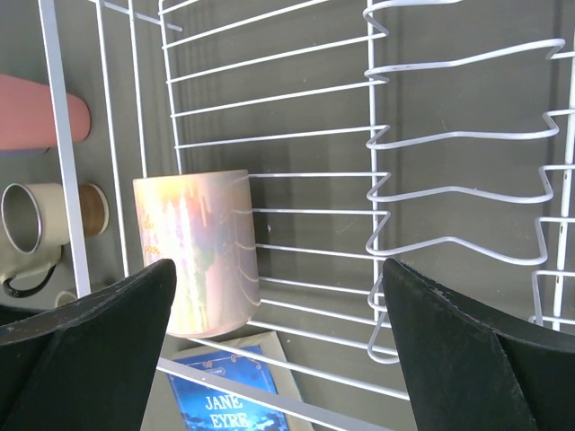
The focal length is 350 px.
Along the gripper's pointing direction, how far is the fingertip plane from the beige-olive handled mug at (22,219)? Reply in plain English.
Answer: To be level with the beige-olive handled mug at (22,219), the gripper must still advance 17.8 centimeters.
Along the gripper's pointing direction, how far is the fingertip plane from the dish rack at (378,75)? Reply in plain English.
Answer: To be level with the dish rack at (378,75), the gripper must still advance 15.7 centimeters.
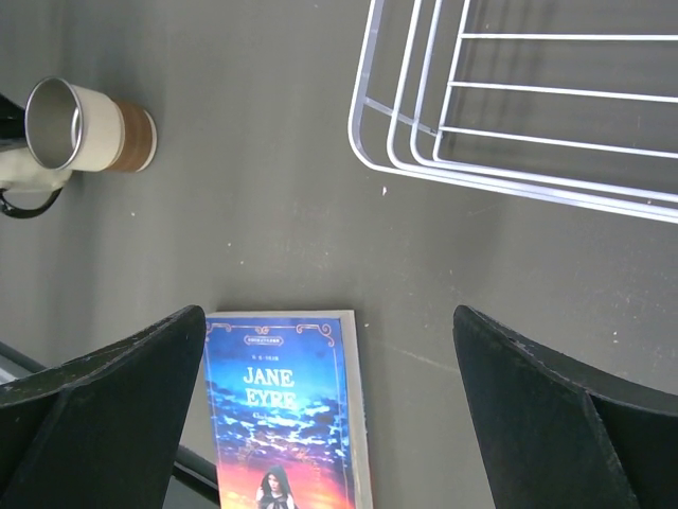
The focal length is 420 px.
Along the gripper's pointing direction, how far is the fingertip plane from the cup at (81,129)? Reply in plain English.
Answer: To be level with the cup at (81,129), the gripper must still advance 21.6 centimeters.
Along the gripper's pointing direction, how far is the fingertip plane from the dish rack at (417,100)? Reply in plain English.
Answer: To be level with the dish rack at (417,100), the gripper must still advance 17.1 centimeters.
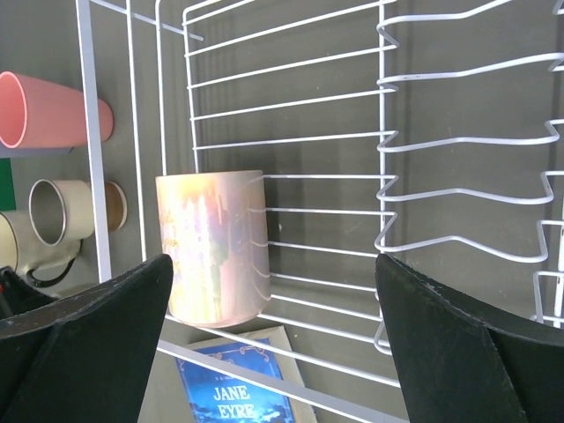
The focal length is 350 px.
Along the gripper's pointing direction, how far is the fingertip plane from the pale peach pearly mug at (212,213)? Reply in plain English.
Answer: To be level with the pale peach pearly mug at (212,213), the gripper must still advance 7.5 centimeters.
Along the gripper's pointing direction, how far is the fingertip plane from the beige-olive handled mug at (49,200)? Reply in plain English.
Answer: To be level with the beige-olive handled mug at (49,200), the gripper must still advance 19.9 centimeters.
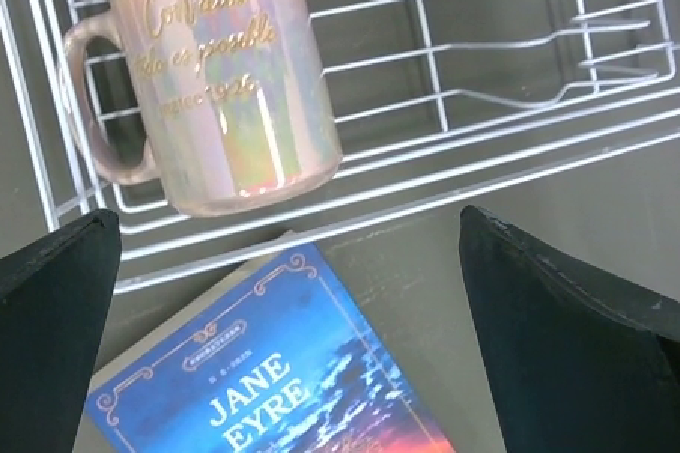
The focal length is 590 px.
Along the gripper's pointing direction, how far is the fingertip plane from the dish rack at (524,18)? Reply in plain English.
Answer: To be level with the dish rack at (524,18), the gripper must still advance 22.9 centimeters.
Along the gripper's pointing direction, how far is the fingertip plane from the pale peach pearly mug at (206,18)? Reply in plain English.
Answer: To be level with the pale peach pearly mug at (206,18), the gripper must still advance 10.5 centimeters.
